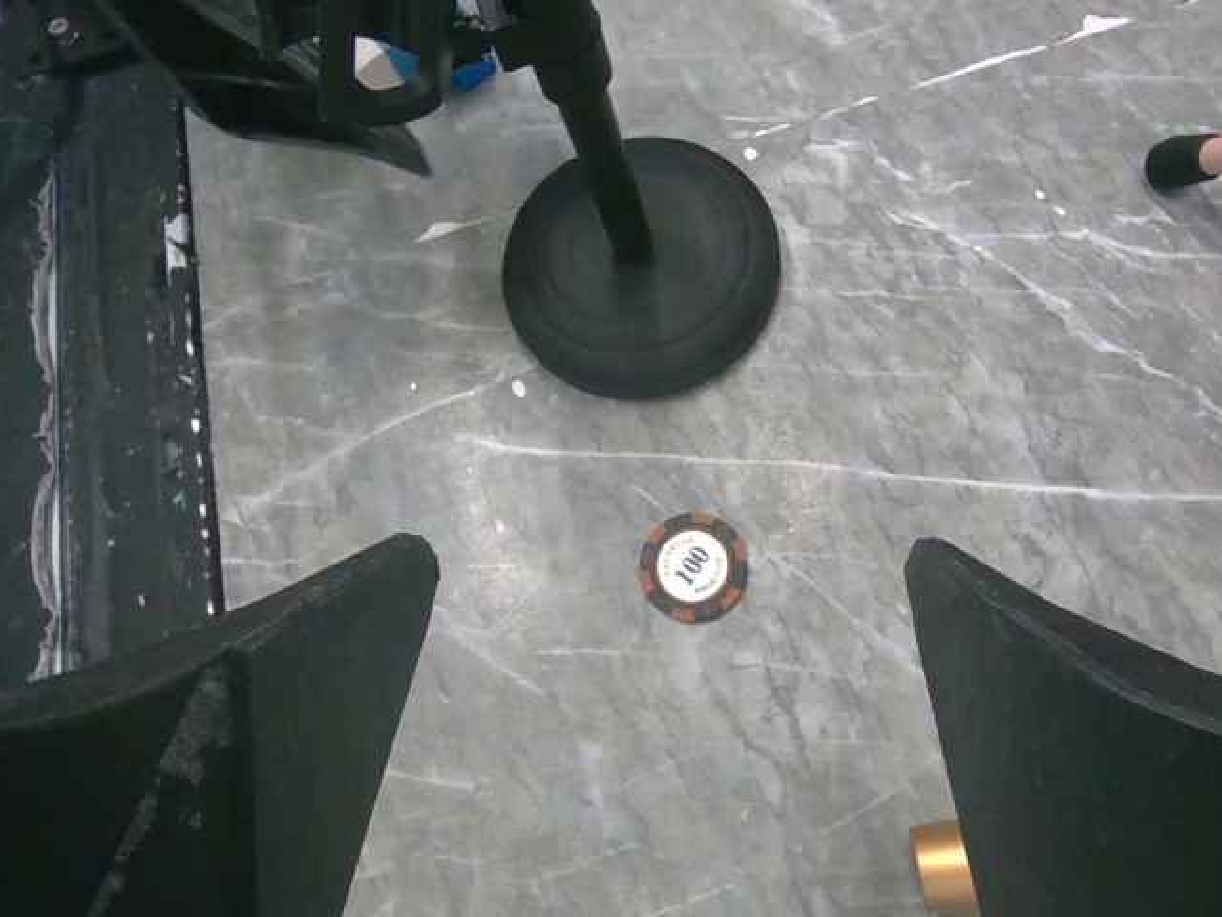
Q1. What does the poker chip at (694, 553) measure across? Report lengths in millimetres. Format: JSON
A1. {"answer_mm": 39}

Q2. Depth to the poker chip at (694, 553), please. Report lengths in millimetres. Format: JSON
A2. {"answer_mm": 307}

